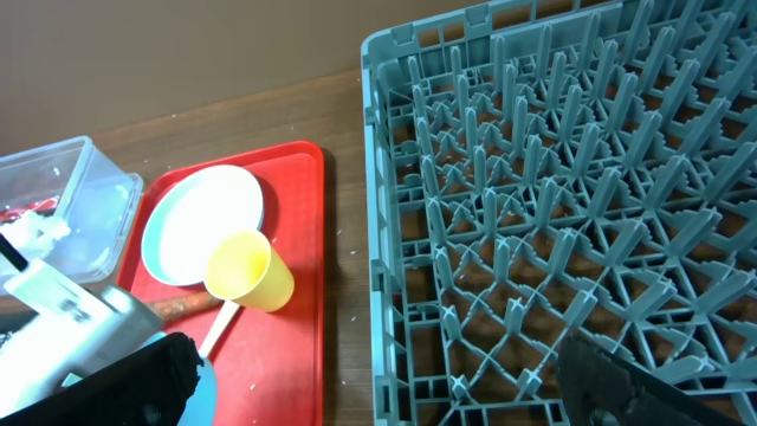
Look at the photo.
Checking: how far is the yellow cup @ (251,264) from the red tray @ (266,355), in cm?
That's roughly 10.2 cm.
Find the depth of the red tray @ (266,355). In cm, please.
About 42.1 cm from the camera.
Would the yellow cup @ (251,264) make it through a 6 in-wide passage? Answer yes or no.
yes
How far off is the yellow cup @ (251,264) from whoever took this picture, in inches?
About 16.4 in.
